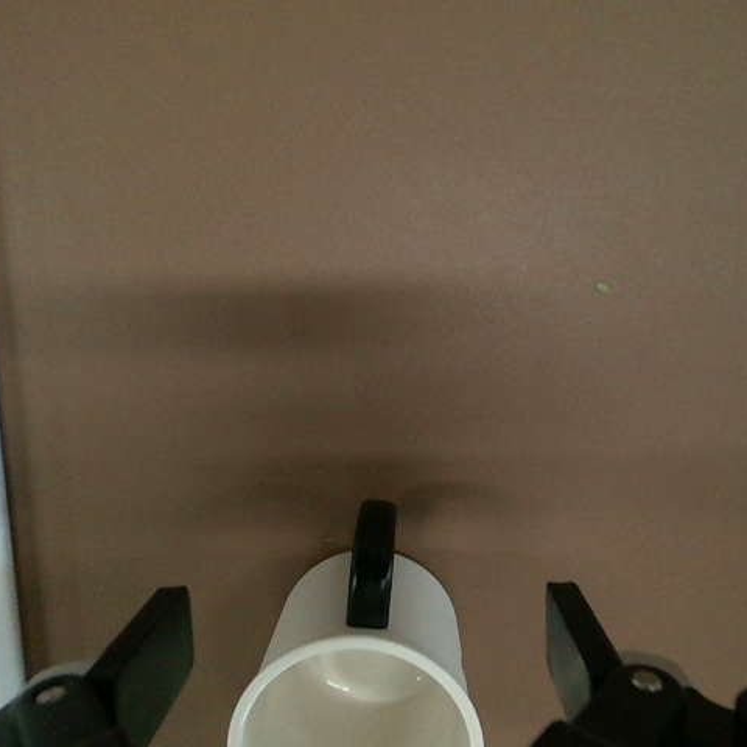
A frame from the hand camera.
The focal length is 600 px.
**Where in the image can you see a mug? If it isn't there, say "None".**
(358, 685)

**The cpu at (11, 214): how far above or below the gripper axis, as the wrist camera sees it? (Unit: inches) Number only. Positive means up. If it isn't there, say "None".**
None

